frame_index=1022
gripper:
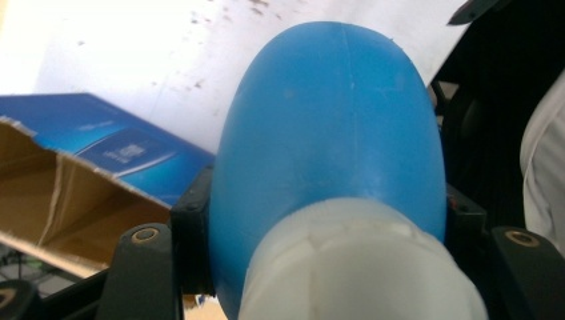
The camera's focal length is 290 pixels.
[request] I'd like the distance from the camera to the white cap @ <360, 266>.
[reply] 47 mm
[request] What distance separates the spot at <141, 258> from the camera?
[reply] 62 mm
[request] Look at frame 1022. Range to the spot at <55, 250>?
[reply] 263 mm
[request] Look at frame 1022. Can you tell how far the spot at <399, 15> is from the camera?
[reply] 348 mm
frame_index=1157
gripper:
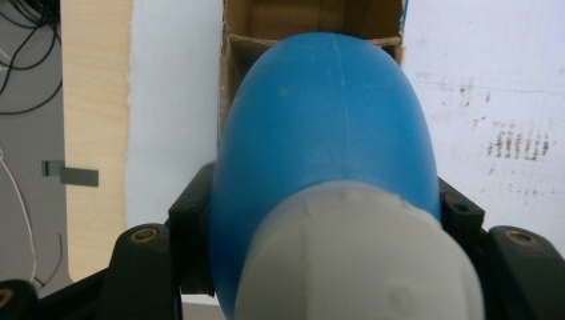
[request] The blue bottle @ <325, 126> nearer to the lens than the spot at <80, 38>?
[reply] Yep
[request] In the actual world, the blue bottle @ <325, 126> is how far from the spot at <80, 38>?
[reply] 367 mm
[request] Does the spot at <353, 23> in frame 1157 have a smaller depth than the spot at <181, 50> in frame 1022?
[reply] Yep
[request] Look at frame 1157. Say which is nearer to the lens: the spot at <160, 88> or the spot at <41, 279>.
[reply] The spot at <160, 88>
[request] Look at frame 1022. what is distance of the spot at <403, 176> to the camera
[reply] 68 mm
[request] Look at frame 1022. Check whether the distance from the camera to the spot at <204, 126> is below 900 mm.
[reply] Yep
